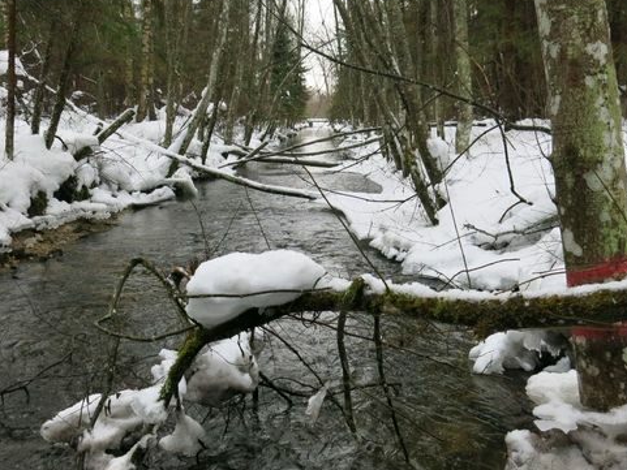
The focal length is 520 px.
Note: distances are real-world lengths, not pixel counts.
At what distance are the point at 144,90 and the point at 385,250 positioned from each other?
11720 mm

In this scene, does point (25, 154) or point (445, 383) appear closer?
point (445, 383)

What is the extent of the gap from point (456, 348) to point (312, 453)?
5.99 feet

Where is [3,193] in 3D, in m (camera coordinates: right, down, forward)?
(-5.17, -0.70, 8.37)

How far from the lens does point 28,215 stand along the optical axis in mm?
8719

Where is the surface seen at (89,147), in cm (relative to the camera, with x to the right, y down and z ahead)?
(-498, -194, 1118)

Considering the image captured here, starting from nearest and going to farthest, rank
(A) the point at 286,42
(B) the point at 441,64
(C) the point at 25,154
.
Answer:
(C) the point at 25,154 → (B) the point at 441,64 → (A) the point at 286,42

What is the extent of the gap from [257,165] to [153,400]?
20.6 m

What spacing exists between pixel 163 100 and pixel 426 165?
2395cm

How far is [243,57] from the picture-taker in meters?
19.9

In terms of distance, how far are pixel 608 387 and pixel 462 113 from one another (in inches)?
326

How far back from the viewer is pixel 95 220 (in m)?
9.94

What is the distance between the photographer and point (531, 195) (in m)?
6.85

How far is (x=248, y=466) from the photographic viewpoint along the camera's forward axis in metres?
3.11

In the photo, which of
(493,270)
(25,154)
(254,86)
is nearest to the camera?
(493,270)

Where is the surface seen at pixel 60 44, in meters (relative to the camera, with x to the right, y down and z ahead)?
(-5.08, -3.82, 9.97)

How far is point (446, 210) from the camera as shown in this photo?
8.37m

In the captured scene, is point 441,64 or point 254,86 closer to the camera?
point 441,64

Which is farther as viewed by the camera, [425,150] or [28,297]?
[425,150]

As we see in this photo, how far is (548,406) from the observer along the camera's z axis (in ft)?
9.58

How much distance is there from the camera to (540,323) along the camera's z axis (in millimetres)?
2306

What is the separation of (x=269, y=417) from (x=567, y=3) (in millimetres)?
2978

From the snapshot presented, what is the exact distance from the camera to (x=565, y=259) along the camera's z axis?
2.65 meters
